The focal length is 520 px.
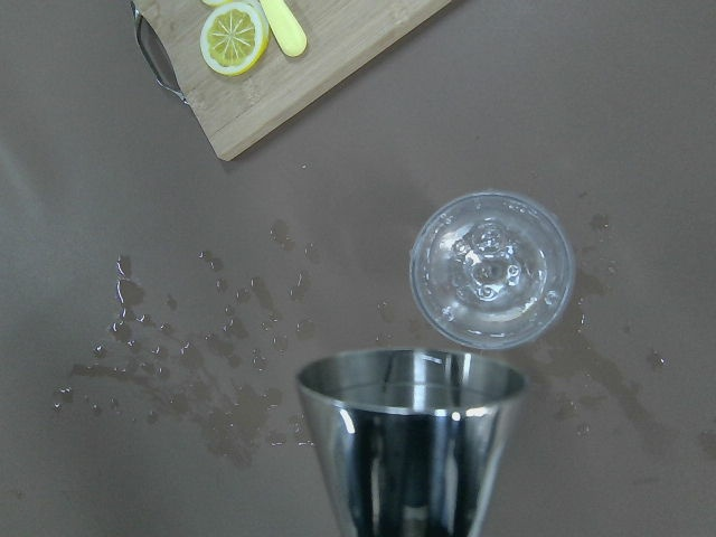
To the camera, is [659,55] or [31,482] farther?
[31,482]

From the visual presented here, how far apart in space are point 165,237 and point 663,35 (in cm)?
42.7

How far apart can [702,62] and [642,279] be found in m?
0.15

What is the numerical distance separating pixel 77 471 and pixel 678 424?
20.58 inches

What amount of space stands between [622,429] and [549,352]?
72mm

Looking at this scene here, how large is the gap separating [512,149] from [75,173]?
40.4 centimetres

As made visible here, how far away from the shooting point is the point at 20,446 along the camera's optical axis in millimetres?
522

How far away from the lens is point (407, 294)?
16.27 inches

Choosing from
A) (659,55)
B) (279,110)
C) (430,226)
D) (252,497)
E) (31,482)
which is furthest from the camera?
(31,482)

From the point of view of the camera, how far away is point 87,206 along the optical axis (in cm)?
49.7

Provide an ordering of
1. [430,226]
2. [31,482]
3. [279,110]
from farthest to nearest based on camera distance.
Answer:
[31,482] → [279,110] → [430,226]

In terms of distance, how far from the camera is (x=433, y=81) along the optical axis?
406 mm

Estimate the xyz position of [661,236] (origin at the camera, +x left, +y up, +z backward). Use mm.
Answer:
(-212, 24, -363)

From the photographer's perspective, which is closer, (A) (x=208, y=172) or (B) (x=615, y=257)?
(B) (x=615, y=257)

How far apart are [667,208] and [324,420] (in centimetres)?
28.2

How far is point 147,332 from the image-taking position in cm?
48.0

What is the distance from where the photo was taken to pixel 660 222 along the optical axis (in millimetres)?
363

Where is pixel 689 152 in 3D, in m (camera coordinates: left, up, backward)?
(-0.229, 0.082, -0.358)

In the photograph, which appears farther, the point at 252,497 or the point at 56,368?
the point at 56,368

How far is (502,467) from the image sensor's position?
394 mm

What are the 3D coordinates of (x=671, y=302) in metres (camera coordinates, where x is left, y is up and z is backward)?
(-0.218, -0.022, -0.362)

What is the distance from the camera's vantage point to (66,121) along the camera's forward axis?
50.3 centimetres

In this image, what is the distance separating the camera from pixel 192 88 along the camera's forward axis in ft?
1.46
